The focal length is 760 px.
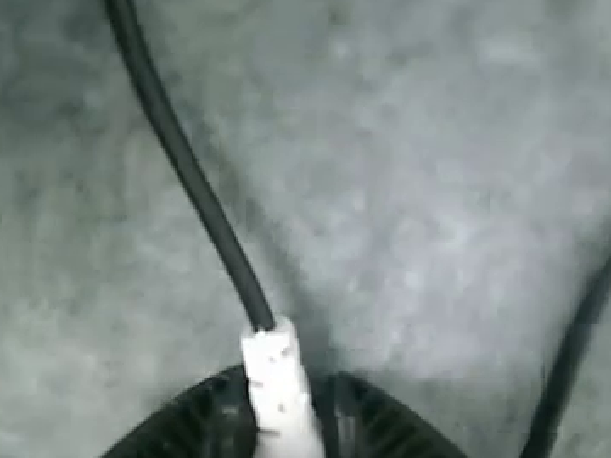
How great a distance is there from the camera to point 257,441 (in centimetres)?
11.1

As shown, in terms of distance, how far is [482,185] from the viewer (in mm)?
114

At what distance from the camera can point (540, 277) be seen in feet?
0.393

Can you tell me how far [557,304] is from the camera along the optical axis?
121 mm

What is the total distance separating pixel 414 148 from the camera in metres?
0.112

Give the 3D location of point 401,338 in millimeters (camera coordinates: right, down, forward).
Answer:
(15, 18, 122)

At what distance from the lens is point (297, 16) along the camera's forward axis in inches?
4.14

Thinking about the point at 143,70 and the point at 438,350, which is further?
the point at 438,350

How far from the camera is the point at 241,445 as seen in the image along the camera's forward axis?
0.359 feet

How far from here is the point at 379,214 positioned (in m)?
0.115

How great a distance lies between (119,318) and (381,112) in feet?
0.164

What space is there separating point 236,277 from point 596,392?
0.066 m

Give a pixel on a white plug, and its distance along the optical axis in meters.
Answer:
(274, 363), 0.105 meters

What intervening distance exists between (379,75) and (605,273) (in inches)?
1.92

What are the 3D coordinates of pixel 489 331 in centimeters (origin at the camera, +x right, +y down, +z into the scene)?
(3.0, 1.7, 12.2)

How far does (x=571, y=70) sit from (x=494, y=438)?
6.2 cm
